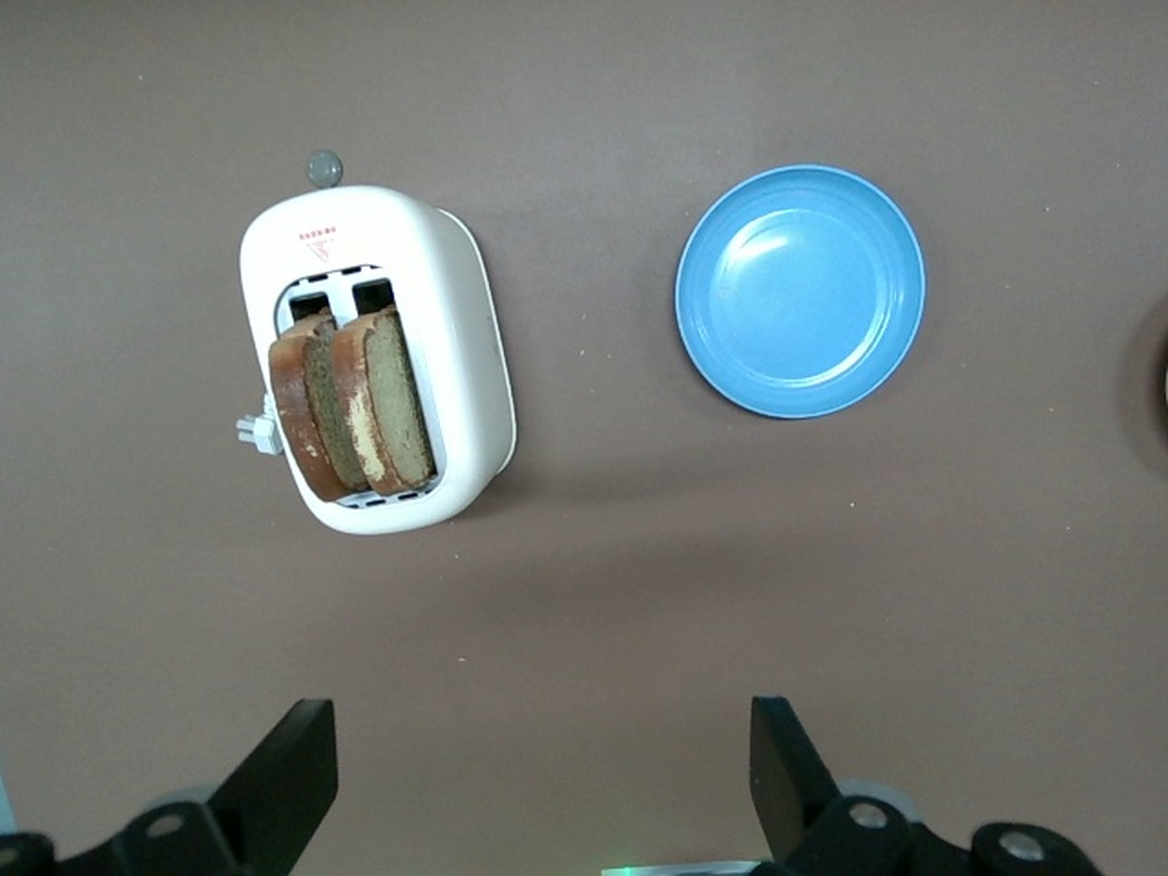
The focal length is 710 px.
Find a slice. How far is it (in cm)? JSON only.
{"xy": [298, 356], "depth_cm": 38.8}
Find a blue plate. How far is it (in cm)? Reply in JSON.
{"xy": [800, 274], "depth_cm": 57.3}
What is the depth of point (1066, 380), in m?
0.590
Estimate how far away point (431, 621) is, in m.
0.649
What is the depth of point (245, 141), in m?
0.576
